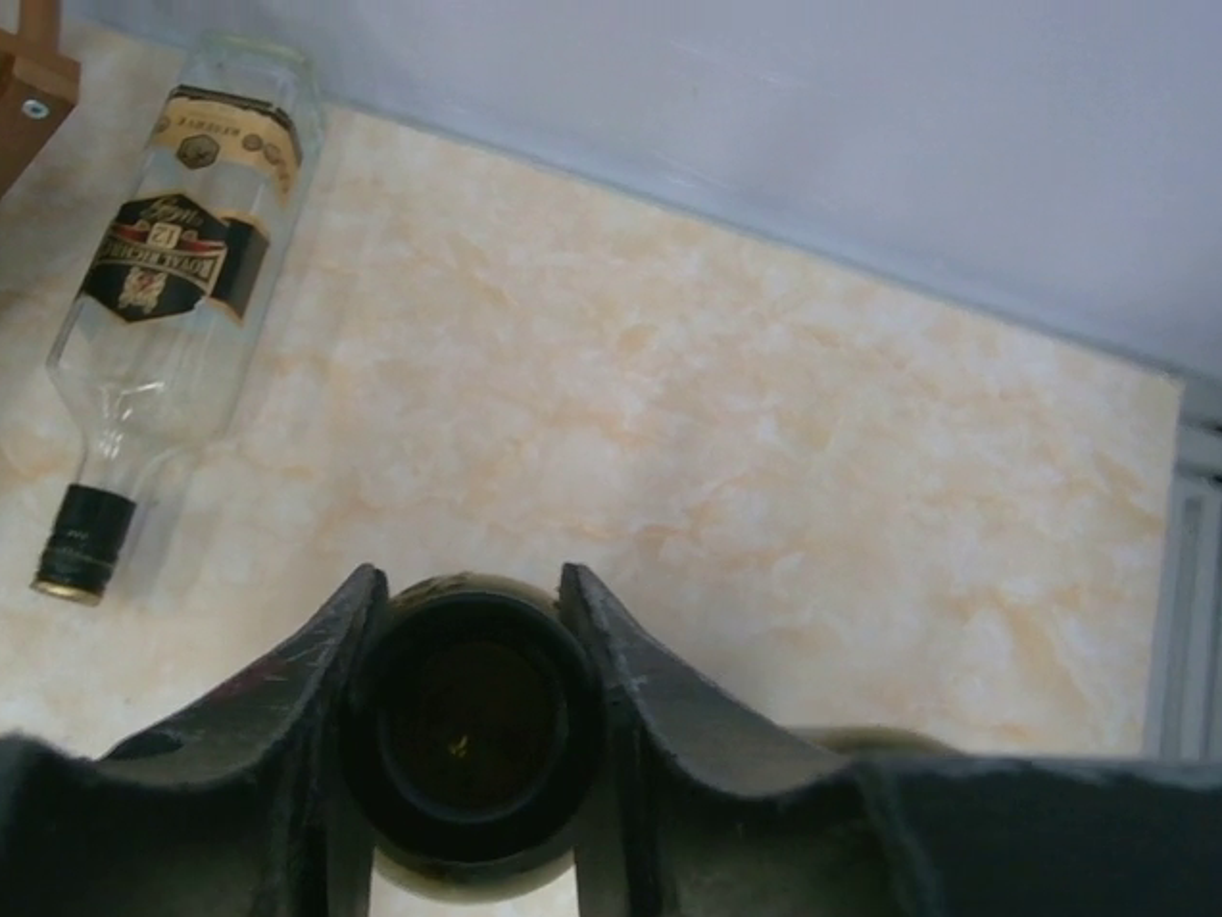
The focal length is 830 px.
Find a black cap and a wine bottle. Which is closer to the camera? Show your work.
Black cap: at (97, 514), depth ≈ 34.5 cm
Wine bottle: at (469, 748), depth ≈ 8.9 cm
Depths: 8.9 < 34.5
Closer to the camera: wine bottle
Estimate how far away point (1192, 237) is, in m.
0.377
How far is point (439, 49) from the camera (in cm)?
43.4
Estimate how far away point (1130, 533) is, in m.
0.409
